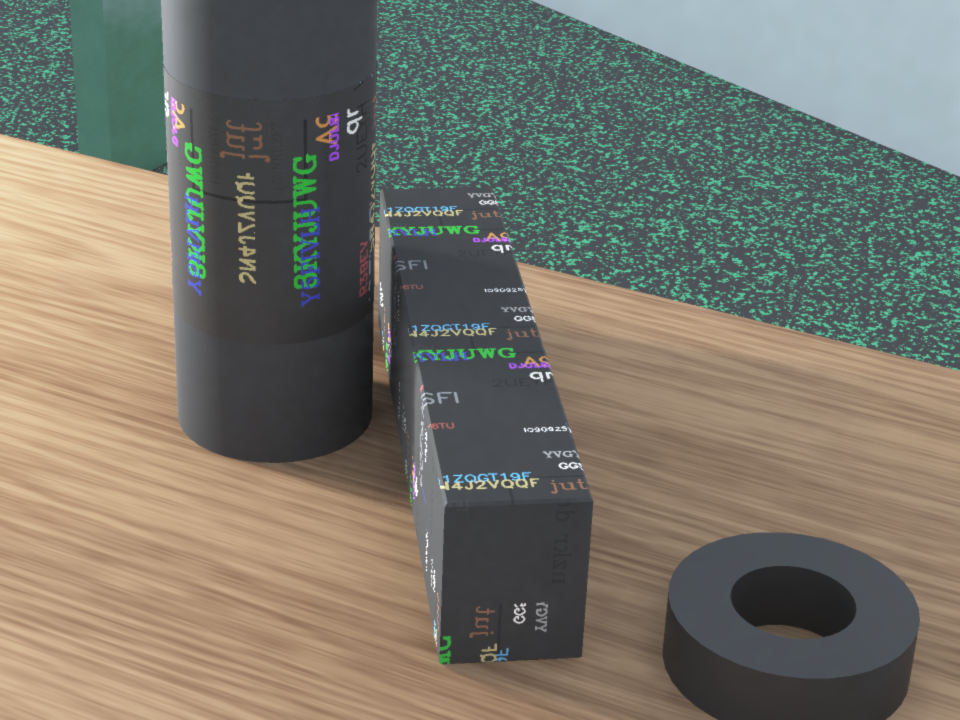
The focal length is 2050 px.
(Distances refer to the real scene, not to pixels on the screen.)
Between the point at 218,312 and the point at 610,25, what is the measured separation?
13.821 ft

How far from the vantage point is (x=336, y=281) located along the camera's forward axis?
1.932 ft

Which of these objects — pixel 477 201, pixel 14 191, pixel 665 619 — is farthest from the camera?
pixel 14 191

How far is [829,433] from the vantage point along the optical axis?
636 millimetres

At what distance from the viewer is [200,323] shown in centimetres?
59.4

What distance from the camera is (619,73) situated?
449.6cm

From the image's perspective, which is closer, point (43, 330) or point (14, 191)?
point (43, 330)

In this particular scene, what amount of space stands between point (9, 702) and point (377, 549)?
0.372 ft

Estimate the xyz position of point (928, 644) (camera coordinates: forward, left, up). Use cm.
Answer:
(54.1, -11.8, -7.5)

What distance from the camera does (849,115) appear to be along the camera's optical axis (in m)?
4.24

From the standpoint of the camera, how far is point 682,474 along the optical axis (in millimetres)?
612

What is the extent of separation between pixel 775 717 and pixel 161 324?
273 mm

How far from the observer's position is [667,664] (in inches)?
20.70

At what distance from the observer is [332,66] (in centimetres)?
55.6

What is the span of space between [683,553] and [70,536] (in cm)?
17.1

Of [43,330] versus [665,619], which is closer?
[665,619]

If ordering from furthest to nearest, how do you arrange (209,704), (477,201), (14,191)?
(14,191), (477,201), (209,704)

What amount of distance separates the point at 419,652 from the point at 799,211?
11.257 feet

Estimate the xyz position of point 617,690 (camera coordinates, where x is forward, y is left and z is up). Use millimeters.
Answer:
(519, -35, -84)

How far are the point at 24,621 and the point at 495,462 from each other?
0.13 m

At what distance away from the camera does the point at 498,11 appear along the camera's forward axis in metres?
4.83

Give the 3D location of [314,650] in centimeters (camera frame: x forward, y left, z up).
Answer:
(53.0, 4.3, -7.5)
